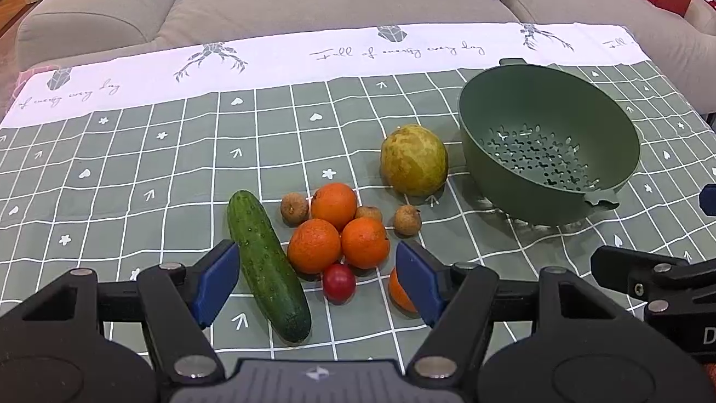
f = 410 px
1. Who's closer to the camera, the small brown fruit located at x=407, y=218 or the cucumber located at x=274, y=282?
The cucumber.
2. Before the grasp: does the small orange fruit located at x=316, y=248 fit within a 0.1 m grip aperture?
Yes.
3. In this image, which is closer: the green bowl located at x=550, y=148 or the small orange fruit located at x=316, y=248?
The small orange fruit.
